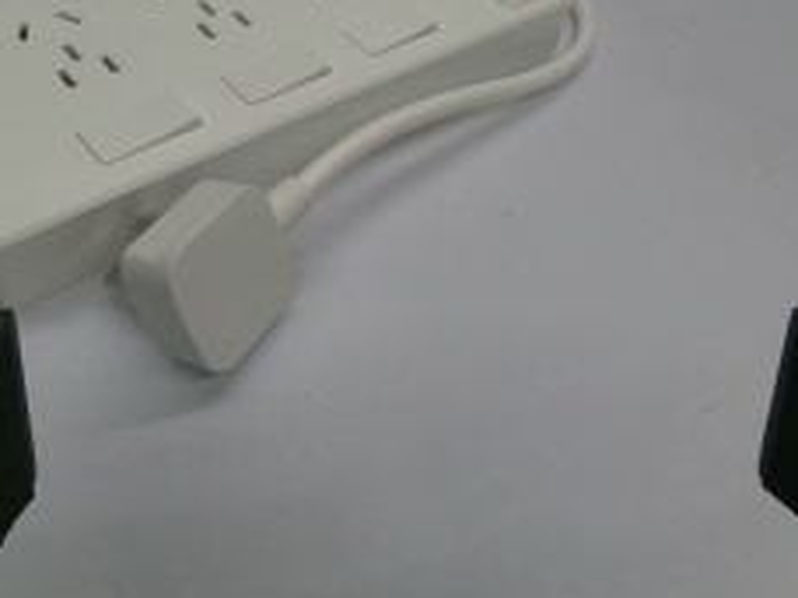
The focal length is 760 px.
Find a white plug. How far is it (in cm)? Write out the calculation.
Position in the image: (208, 264)
Edges: (152, 337), (275, 213)
Apparent span = sqrt((275 - 152)^2 + (337 - 213)^2) = 175 px
True span: about 4.1 cm
Depth = focal length * true span / apparent span = 760 * 4.1 / 175 = 17.8 cm
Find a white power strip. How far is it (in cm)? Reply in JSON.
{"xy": [180, 68], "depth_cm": 21.0}
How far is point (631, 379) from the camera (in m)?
0.204
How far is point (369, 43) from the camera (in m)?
0.228
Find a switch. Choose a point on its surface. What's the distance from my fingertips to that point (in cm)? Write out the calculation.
Where the fingertips would meet: at (414, 342), depth: about 11.2 cm
Switch: at (162, 117), depth: about 19.6 cm
Forward = object depth - fingertip depth = 19.6 - 11.2 = 8.4 cm
Right of the fingertips: about -5.7 cm
Down from the fingertips: about -5.7 cm
Total distance = sqrt(forward^2 + right^2 + down^2) = sqrt(8.4^2 + (-5.7)^2 + (-5.7)^2) = 11.6 cm
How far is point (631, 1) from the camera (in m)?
0.309
